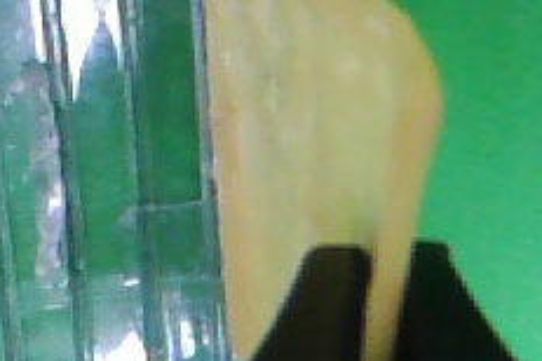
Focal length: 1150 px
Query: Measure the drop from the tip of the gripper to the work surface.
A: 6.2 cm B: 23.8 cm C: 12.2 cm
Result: A: 6.2 cm
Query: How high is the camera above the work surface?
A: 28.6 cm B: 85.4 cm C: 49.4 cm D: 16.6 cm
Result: D: 16.6 cm
